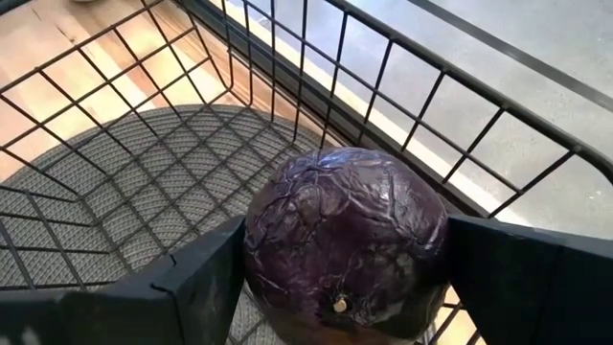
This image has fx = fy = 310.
Prompt: What is the direct line distance between the spot at pixel (118, 252) and the purple round cabbage-like ball at (347, 241) (cm)? Use a full sentence.
Response: Measured point to point, the spot at pixel (118, 252) and the purple round cabbage-like ball at (347, 241) are 21.9 cm apart.

Prompt: Tell me the distance from the viewpoint to the purple round cabbage-like ball at (347, 241). (Unit: cm) Use a full sentence.
Response: Measured from the camera, the purple round cabbage-like ball at (347, 241) is 7.9 cm away.

Prompt: Is the spot at pixel (76, 98) less than 40 cm from the camera?
Response: Yes.

Prompt: For this image, determine the depth of the spot at pixel (465, 294). (Unit: cm) Use a full sentence.
Response: The camera is separated from the spot at pixel (465, 294) by 8.8 cm.

Prompt: Estimate the real-world distance between the spot at pixel (193, 280) and the spot at pixel (465, 294). (Unit: cm) Use a full sentence.
Response: From the spot at pixel (193, 280) to the spot at pixel (465, 294) it is 7.3 cm.

